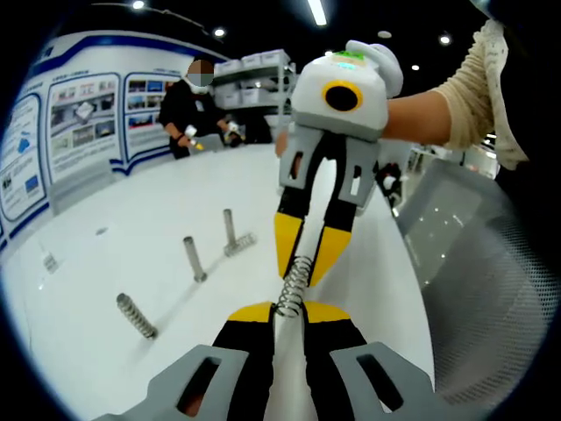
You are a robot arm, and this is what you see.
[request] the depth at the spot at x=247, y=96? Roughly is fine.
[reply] 216 centimetres
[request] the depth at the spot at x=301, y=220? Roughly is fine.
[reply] 13 centimetres
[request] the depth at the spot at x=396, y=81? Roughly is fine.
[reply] 9 centimetres
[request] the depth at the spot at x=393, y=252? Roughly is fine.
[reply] 24 centimetres
